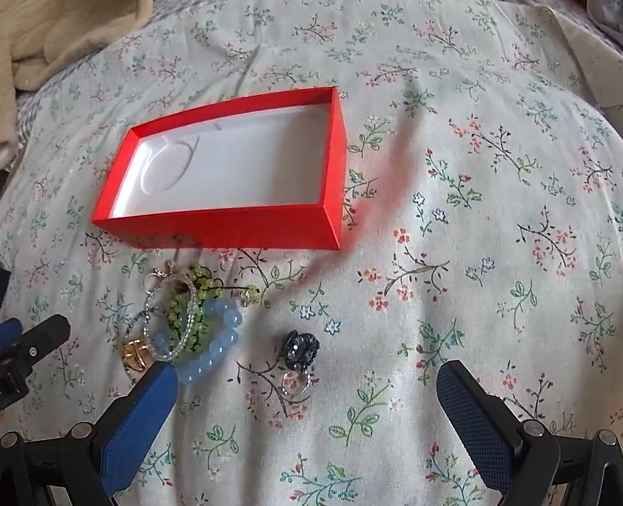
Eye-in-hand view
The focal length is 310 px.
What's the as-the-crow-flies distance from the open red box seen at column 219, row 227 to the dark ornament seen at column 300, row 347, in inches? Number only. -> 3.4
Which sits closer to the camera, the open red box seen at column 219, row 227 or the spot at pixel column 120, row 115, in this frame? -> open red box seen at column 219, row 227
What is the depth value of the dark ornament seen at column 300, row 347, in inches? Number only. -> 6.7
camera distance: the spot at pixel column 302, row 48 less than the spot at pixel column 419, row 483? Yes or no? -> no
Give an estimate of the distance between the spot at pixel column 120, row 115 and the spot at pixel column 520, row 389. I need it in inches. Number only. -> 20.1
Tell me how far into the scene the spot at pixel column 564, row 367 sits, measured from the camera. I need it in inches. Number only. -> 5.6
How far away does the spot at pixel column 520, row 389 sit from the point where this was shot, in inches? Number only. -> 5.7
